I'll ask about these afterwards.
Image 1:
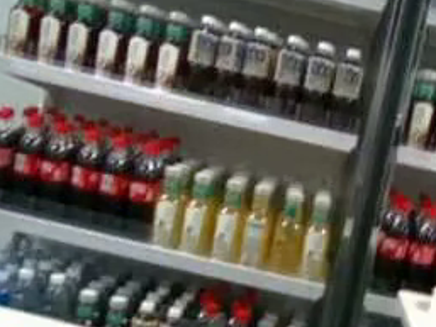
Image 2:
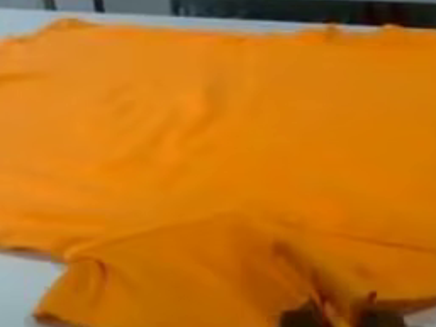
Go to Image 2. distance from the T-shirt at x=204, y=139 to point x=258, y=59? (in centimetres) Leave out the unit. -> 16.8
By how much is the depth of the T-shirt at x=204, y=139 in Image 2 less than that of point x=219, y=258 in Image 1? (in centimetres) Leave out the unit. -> 60.8
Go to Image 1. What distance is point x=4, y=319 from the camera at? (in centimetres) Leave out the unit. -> 53.2
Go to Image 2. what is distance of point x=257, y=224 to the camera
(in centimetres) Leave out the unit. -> 27.0
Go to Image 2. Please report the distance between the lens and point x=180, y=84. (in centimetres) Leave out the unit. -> 50.1
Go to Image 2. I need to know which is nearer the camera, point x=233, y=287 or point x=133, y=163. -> point x=233, y=287
